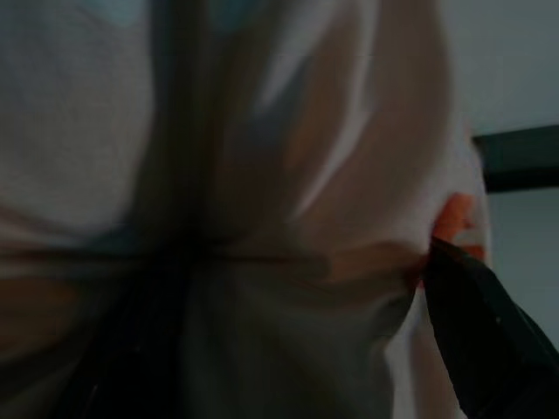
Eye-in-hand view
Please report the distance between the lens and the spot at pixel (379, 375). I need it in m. 0.086 m, roughly.
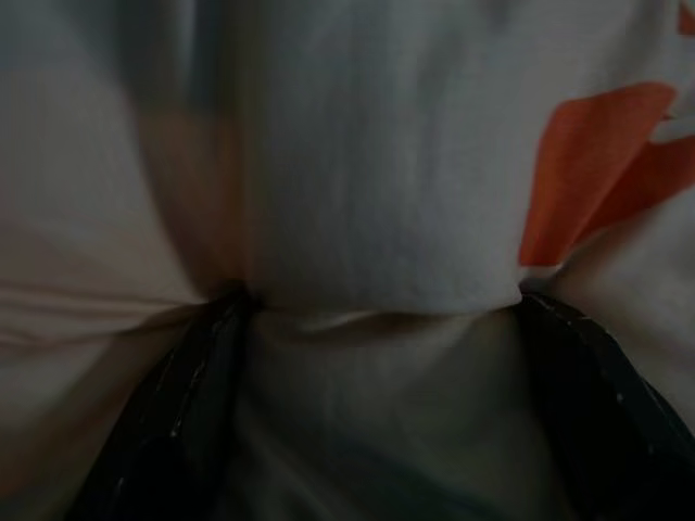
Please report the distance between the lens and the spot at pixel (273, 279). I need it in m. 0.083 m, roughly.
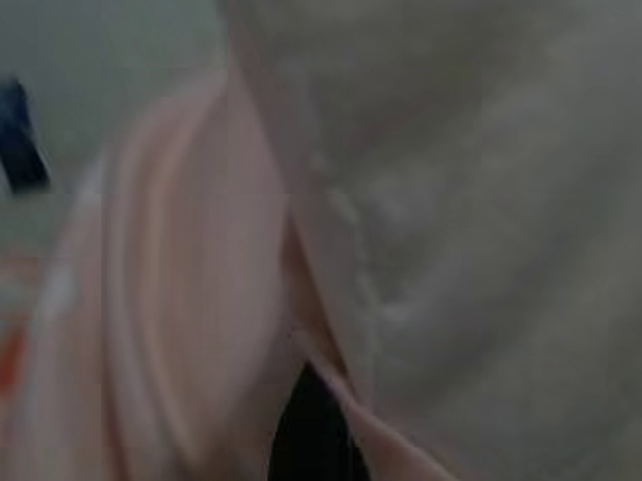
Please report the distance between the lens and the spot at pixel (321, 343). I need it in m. 0.070 m, roughly.
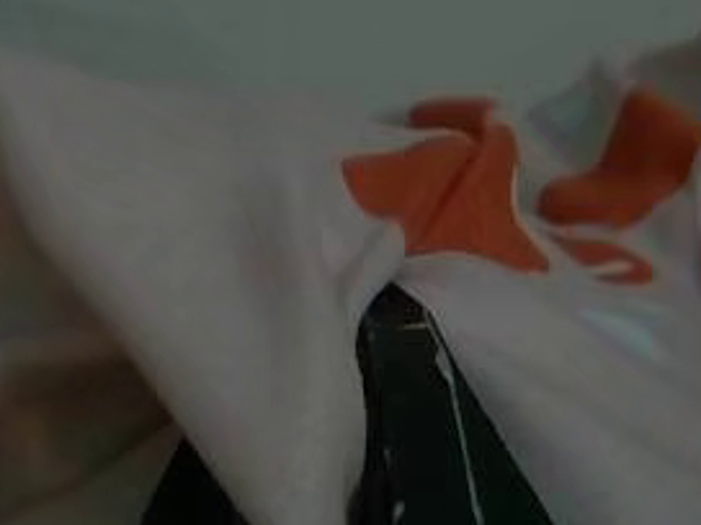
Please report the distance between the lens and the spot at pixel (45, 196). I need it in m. 0.095 m, roughly.
